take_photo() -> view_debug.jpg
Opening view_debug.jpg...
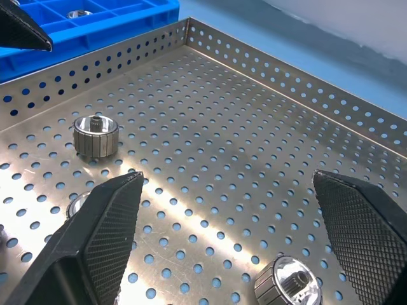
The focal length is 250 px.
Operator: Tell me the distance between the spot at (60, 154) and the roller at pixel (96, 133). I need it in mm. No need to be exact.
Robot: 45
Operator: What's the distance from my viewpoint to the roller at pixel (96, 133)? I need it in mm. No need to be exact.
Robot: 210
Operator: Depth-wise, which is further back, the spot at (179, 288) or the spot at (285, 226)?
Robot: spot at (285, 226)
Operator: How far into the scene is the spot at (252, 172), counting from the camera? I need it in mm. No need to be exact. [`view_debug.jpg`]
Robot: 258
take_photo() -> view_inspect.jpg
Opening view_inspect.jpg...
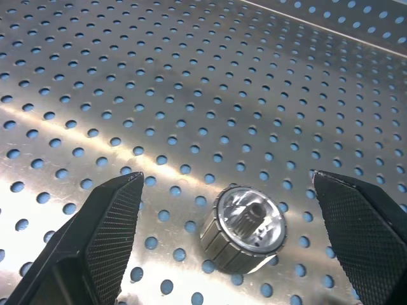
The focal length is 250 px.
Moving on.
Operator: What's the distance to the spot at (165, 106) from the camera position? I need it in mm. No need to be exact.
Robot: 184
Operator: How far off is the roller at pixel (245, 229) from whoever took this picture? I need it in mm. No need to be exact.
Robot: 113
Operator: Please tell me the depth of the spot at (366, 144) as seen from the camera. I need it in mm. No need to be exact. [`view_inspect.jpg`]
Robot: 202
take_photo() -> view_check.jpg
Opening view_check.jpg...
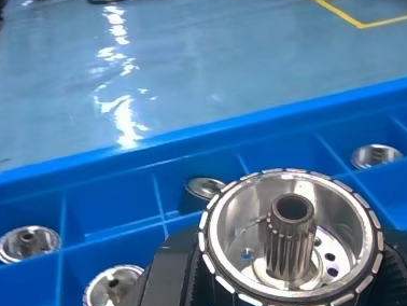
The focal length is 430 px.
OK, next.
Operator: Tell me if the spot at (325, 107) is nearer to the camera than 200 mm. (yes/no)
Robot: No
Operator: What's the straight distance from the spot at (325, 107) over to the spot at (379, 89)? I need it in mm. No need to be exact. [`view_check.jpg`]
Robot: 34
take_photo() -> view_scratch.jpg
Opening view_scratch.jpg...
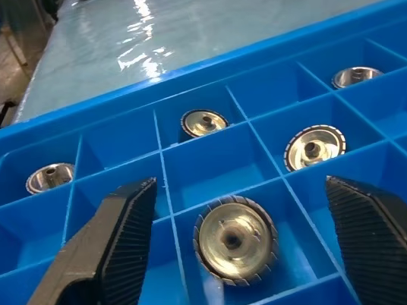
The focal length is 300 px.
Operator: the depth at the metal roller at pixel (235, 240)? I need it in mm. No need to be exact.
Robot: 140
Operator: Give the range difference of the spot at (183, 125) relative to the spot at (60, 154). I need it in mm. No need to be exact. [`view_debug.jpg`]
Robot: 59
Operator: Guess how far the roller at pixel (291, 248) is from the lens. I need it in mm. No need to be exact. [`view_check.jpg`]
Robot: 76
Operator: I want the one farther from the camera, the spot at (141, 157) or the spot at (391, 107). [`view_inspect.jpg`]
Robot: spot at (391, 107)
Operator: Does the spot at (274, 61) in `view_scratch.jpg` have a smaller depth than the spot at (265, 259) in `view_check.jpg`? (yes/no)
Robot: No
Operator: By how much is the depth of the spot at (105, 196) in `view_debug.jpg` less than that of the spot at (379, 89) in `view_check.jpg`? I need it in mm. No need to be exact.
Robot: 167
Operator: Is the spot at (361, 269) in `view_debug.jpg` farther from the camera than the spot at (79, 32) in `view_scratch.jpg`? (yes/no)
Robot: No
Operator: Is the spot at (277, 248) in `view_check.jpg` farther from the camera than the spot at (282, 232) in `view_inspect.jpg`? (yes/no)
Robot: No
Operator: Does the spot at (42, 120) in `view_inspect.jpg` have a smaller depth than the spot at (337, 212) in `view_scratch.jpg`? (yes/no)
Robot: No
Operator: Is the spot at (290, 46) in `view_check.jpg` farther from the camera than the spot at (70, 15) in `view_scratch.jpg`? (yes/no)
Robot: No
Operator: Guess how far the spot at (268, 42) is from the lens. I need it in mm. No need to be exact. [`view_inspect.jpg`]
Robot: 253
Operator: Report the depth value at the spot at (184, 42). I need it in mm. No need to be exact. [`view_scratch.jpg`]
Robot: 429
